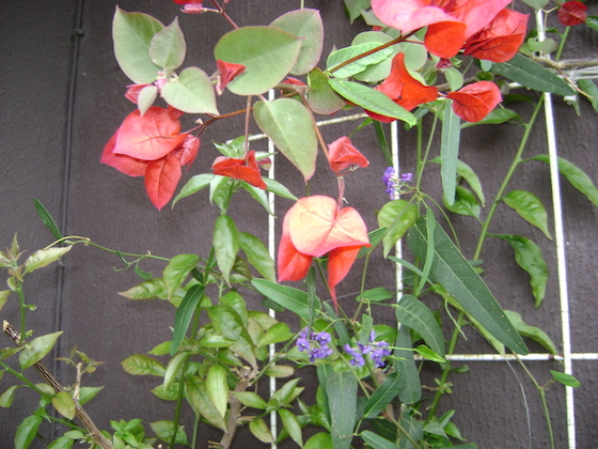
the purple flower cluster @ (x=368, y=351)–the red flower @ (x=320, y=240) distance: 28.8 centimeters.
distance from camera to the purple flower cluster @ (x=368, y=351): 74.0 centimeters.
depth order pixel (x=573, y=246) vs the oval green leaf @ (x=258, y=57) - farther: Pixel (x=573, y=246).
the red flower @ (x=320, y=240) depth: 48.8 centimeters.
